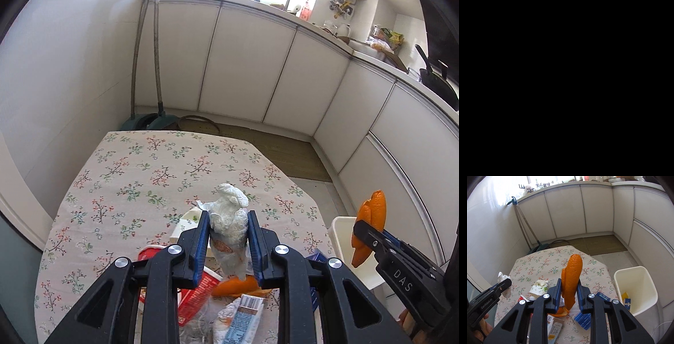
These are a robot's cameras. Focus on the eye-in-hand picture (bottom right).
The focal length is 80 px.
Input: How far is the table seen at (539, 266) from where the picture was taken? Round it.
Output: 43 cm
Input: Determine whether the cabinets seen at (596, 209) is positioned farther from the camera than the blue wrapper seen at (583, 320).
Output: yes
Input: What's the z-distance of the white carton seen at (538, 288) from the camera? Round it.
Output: 31 cm
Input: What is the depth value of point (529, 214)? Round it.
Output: 78 cm
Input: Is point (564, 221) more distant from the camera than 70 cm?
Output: yes
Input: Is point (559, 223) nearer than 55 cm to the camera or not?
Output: no
